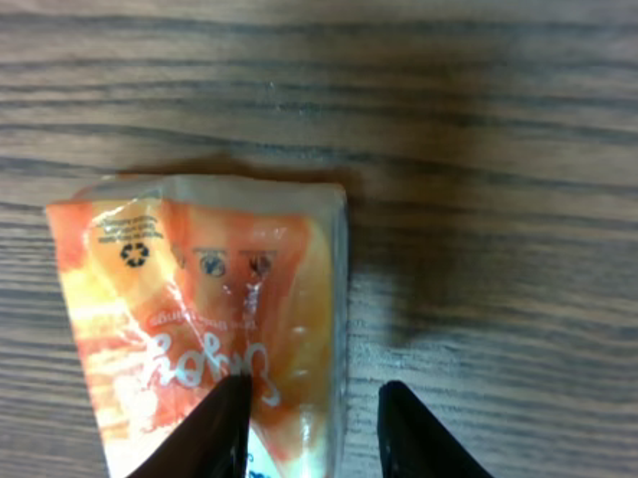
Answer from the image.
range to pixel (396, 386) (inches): 3.4
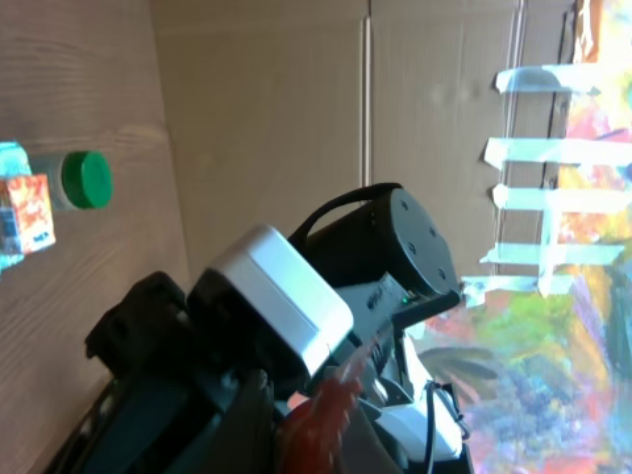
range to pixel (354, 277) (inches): 8.0
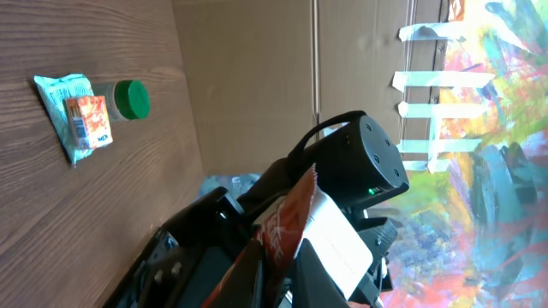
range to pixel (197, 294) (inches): 5.4
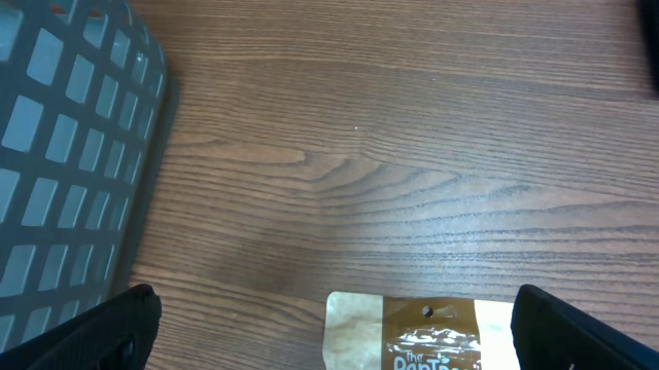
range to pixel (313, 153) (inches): 11.5
